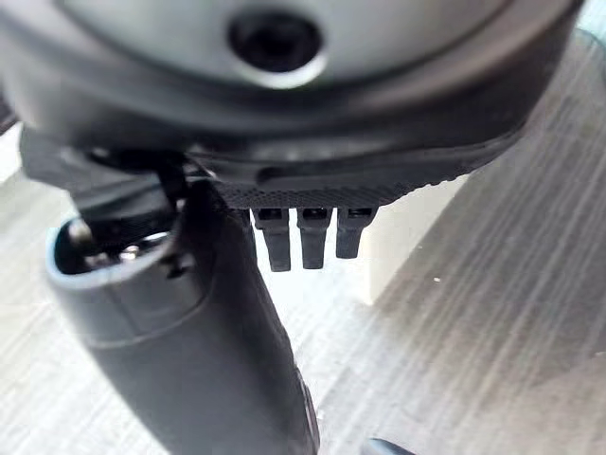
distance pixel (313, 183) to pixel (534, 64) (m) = 0.047
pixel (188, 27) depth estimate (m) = 0.039
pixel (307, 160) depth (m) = 0.061
